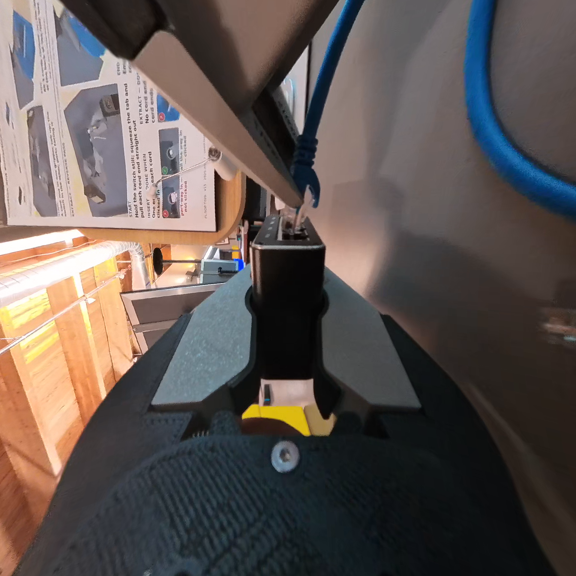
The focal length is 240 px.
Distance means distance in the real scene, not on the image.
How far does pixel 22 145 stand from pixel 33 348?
14.088ft

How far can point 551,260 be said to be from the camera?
6.2 centimetres

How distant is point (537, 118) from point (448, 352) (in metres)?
0.075

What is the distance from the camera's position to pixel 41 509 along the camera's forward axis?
3156 mm

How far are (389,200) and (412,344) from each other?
0.260 ft

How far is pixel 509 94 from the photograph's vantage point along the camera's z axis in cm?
7.1

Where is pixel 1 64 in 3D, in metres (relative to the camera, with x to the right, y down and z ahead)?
(-0.378, -0.295, 0.319)

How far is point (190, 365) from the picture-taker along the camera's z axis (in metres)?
0.073

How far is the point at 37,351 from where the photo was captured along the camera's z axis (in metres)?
3.279

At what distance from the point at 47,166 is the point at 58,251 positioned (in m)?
4.057

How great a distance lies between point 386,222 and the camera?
0.420 ft

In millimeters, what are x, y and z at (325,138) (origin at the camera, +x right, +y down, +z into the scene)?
(32, -129, 209)

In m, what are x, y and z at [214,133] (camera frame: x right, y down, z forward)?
(-0.023, -0.048, 0.075)

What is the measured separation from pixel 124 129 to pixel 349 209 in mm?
244

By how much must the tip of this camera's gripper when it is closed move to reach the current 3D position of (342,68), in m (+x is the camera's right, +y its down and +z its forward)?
(0.040, -0.146, 0.025)

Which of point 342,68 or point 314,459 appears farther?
point 342,68

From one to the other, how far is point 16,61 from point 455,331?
20.77 inches

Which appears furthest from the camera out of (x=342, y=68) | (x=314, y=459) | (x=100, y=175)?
(x=100, y=175)

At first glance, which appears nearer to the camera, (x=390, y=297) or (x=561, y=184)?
(x=561, y=184)

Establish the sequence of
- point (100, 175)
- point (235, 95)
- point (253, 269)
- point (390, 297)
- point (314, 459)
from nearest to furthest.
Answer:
point (314, 459)
point (235, 95)
point (253, 269)
point (390, 297)
point (100, 175)

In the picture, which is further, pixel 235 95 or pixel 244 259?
pixel 244 259

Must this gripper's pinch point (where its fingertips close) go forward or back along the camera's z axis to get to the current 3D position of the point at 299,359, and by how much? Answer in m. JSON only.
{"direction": "back", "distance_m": 0.048}

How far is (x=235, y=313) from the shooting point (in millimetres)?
93

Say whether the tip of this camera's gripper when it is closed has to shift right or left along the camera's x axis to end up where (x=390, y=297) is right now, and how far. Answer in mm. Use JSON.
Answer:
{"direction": "right", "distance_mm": 54}

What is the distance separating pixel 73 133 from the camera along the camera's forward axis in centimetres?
26.4

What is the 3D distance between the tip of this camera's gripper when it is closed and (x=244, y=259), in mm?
2183

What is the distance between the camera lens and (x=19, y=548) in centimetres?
293.7
